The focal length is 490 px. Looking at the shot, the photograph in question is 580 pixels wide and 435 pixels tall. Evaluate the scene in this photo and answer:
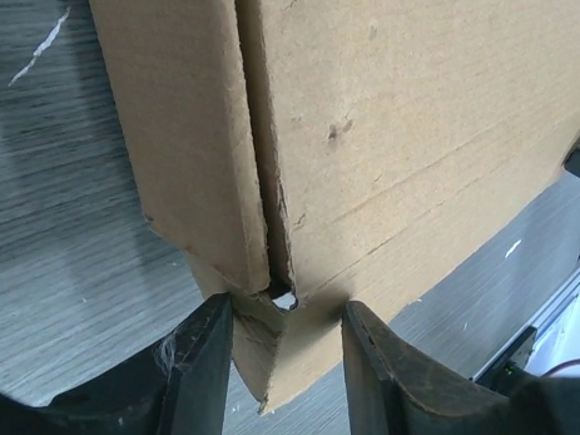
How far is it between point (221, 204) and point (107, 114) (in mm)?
61

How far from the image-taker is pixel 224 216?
115 mm

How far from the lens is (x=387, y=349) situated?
97 mm

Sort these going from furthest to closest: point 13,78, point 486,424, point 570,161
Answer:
point 570,161 > point 13,78 > point 486,424

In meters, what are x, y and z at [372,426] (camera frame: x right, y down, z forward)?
(0.015, 0.038, 0.087)

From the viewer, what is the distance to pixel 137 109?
13.0 cm

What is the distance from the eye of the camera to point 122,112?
140 mm

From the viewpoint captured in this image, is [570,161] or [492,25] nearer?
[492,25]

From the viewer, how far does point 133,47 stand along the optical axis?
0.118m

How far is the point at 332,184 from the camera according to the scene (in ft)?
0.405

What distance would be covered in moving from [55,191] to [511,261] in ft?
1.474

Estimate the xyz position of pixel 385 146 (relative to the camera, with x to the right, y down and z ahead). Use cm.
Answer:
(2.6, -2.0, 13.8)

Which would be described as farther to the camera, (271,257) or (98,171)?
(98,171)

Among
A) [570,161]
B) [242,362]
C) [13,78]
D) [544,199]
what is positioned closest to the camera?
[13,78]

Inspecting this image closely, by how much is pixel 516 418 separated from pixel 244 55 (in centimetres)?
7.9

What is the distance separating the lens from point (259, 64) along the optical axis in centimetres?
9.6

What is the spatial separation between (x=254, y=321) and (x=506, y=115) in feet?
0.445

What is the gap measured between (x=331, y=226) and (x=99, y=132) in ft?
0.255

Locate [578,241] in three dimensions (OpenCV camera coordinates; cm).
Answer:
(39.6, 3.3, 66.8)

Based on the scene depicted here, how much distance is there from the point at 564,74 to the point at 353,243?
0.541 feet

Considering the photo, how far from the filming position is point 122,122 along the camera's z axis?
14.3 cm

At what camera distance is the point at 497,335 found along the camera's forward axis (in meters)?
0.550

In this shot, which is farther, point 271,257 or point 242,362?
point 242,362
